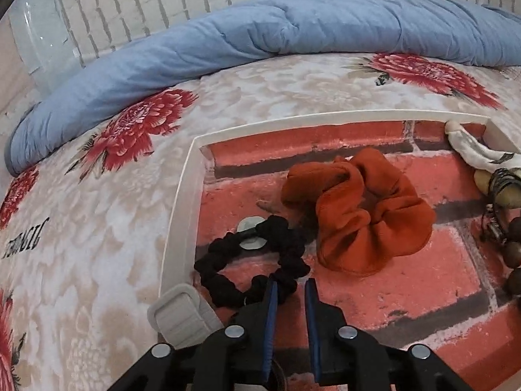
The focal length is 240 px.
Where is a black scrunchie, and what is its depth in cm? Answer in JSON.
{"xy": [251, 260], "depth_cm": 15.6}
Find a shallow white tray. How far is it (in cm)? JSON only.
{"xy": [178, 198], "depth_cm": 15.5}
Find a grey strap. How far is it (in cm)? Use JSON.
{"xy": [184, 316], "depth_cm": 8.8}
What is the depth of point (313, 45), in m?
0.388
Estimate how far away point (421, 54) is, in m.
0.392
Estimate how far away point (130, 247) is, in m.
0.176
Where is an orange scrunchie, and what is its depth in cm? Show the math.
Pixel: (360, 217)
Endpoints: (330, 162), (391, 260)
Apparent span = √((391 − 330)² + (260 − 162)²) = 115 px
Real span ≈ 6.4 cm
Distance = focal length × real span / apparent span = 240 × 6.4 / 115 = 13.4 cm
